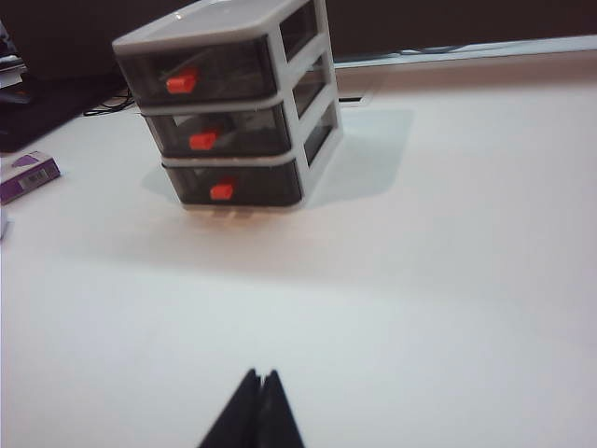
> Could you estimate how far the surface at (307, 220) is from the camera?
Roughly 14.4 inches
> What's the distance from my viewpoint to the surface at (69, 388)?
Roughly 10.4 inches
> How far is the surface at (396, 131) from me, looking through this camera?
Roughly 18.6 inches
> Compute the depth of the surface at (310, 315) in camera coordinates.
Roughly 11.0 inches
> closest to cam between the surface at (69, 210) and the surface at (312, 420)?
The surface at (312, 420)
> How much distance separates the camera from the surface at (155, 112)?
Roughly 13.9 inches
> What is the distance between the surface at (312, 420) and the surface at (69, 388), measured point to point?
Roughly 6.2 inches
